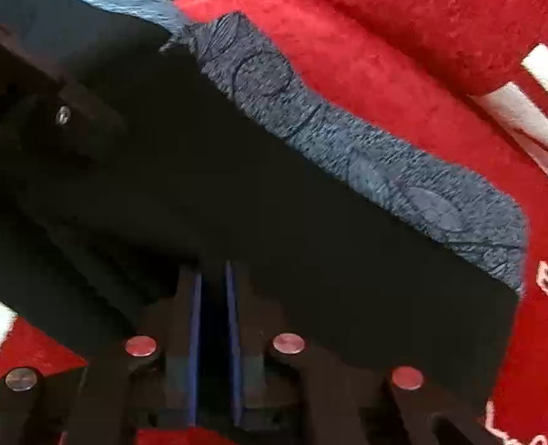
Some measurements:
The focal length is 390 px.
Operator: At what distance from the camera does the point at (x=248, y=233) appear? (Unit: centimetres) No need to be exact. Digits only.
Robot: 14
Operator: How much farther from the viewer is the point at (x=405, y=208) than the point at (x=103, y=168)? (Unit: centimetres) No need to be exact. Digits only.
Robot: 3
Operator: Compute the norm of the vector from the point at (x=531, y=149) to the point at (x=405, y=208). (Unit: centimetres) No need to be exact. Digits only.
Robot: 23
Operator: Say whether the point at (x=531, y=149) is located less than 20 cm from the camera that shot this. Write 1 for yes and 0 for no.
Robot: 0
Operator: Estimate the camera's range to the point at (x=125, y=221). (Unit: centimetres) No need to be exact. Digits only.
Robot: 13
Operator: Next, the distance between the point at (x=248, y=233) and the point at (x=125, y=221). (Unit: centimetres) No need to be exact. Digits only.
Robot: 4
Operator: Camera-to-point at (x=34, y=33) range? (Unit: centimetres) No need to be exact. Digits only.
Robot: 21
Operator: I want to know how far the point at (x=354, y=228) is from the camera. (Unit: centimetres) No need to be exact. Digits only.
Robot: 16
